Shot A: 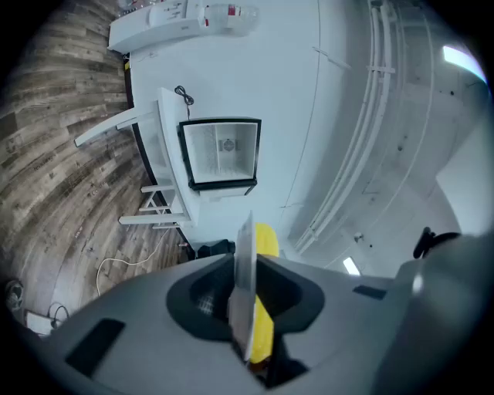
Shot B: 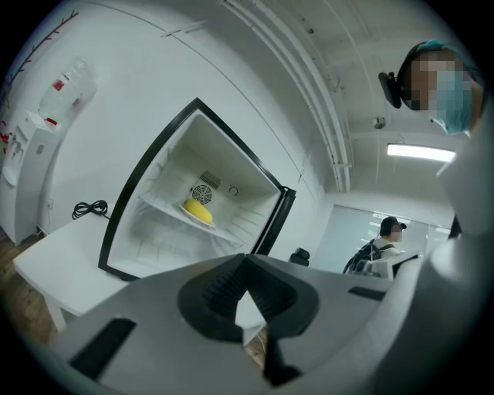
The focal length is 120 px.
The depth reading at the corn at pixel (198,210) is one foot.
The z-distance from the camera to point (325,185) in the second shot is nine feet.
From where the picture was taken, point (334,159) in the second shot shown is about six feet away.
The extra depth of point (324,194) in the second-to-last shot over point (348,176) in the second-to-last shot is three feet.
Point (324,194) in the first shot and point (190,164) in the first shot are nine feet apart.
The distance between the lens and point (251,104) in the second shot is three feet.
